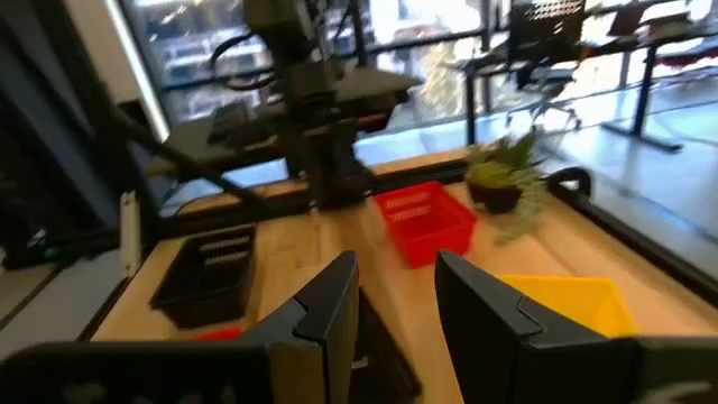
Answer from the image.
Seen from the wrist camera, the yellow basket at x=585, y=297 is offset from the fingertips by 207 millimetres to the right.
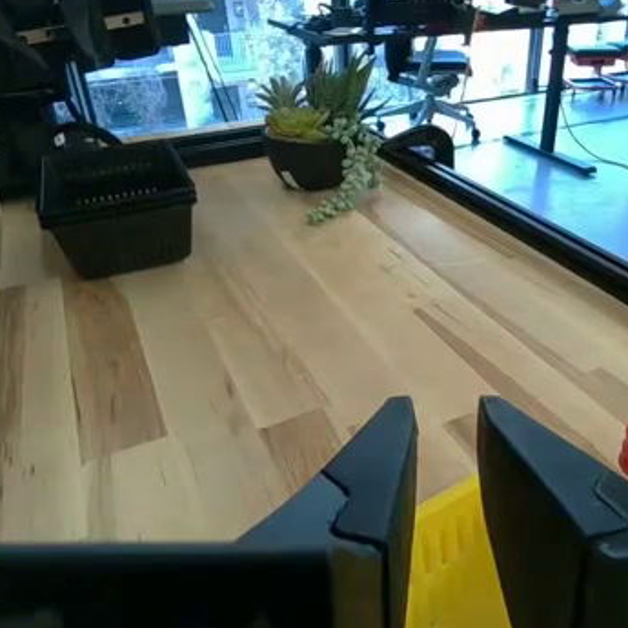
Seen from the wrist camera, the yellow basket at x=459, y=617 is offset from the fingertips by 15 millimetres to the right.
